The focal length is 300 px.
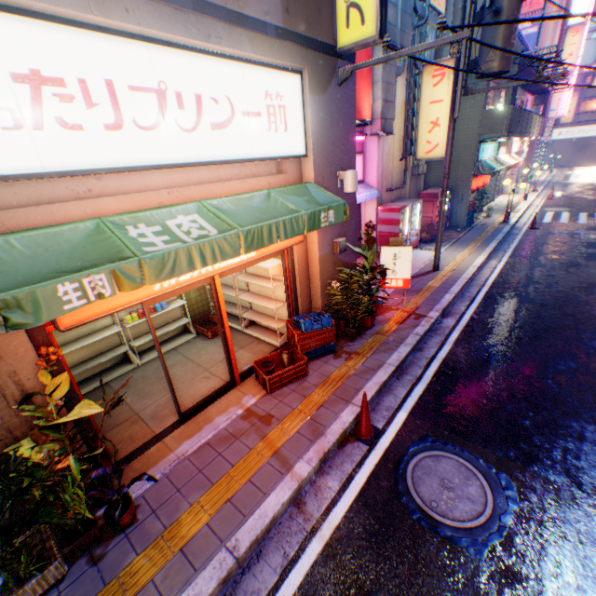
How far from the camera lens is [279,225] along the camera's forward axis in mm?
4371

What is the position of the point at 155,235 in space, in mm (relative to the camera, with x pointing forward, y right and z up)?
(3508, -1683, 740)

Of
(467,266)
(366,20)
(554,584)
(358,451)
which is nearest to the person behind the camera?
(554,584)

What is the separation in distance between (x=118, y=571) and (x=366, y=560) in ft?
9.07

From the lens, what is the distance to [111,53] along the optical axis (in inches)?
123

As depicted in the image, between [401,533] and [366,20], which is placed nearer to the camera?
[401,533]

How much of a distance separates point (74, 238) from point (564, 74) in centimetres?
1033

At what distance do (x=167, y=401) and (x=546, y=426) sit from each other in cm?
652

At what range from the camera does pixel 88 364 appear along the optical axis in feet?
20.4

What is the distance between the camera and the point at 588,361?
6.03m

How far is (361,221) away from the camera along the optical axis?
487 inches

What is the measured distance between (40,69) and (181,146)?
1421mm

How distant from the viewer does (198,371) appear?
650 cm

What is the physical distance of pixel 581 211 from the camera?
709 inches

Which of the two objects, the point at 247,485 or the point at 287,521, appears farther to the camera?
the point at 247,485

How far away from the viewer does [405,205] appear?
11594 millimetres

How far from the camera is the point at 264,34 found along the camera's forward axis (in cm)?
434

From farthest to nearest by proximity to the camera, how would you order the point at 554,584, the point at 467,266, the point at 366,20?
the point at 467,266 → the point at 366,20 → the point at 554,584

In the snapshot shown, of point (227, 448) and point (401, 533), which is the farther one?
point (227, 448)

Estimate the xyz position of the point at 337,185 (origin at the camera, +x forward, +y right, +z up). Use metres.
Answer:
(6.46, 0.86, 2.43)

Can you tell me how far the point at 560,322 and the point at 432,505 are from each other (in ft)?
20.6

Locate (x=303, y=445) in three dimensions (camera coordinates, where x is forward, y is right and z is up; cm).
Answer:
(457, 8, -226)

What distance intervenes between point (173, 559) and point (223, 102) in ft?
18.9
